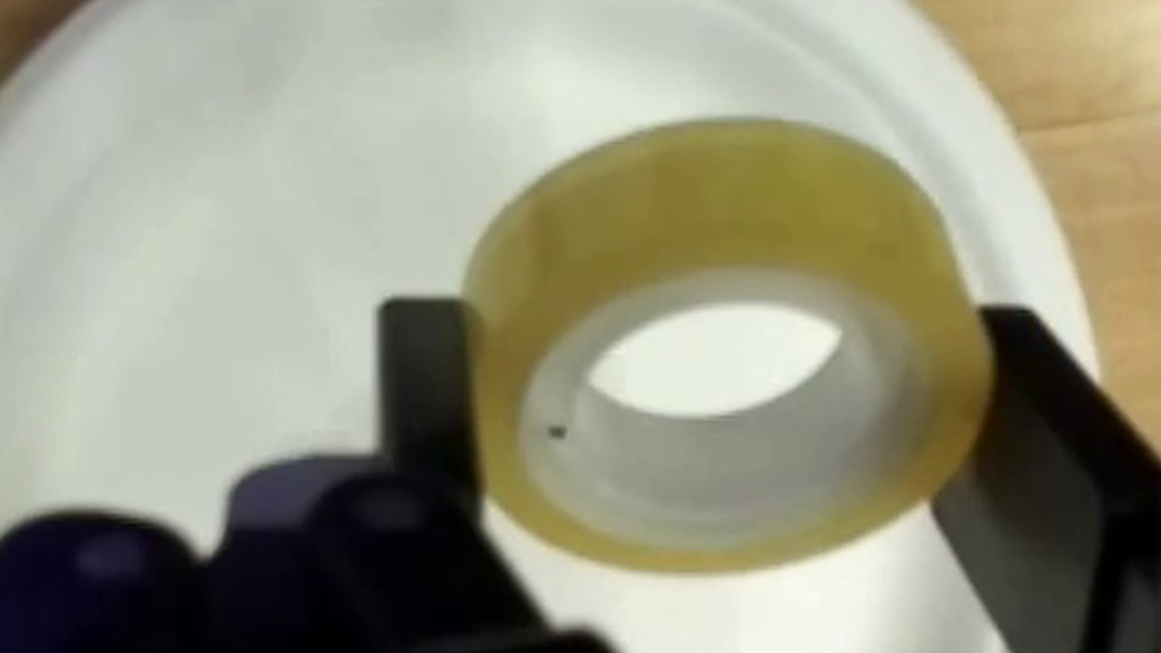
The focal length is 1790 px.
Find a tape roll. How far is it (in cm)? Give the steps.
Location: (722, 196)
Edge pixels: (473, 369), (980, 323)
Span in pixels = √((980 − 473)² + (369 − 323)²) = 509 px
True span ≈ 4.4 cm
Depth = focal length × true span ÷ span in pixels = 1790 × 4.4 ÷ 509 = 15.5 cm
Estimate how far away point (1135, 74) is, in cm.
25.1
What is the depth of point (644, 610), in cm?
21.5
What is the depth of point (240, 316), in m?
0.20
